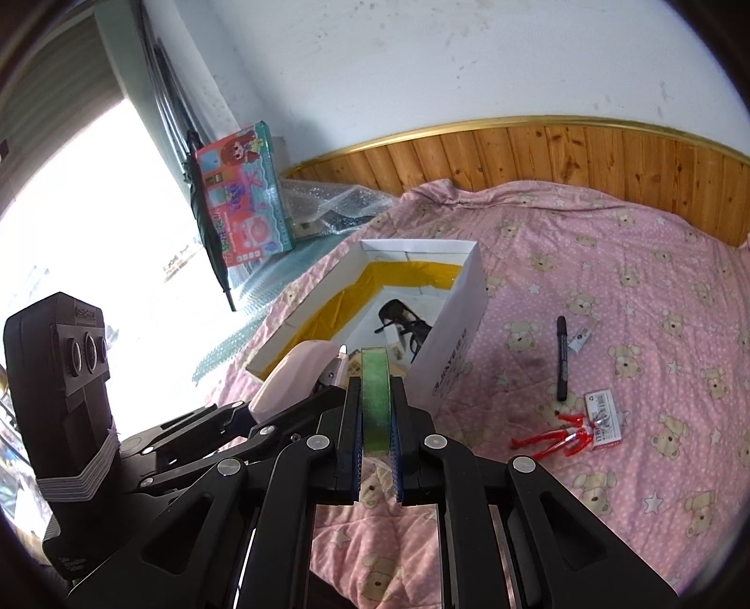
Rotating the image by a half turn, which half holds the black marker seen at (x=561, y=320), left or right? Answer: left
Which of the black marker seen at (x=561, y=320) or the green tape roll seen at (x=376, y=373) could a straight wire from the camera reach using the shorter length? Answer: the green tape roll
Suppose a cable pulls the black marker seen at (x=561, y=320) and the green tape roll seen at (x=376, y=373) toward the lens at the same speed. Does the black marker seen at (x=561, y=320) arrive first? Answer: no
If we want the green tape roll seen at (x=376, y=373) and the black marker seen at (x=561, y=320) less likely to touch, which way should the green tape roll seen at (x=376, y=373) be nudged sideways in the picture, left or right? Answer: left
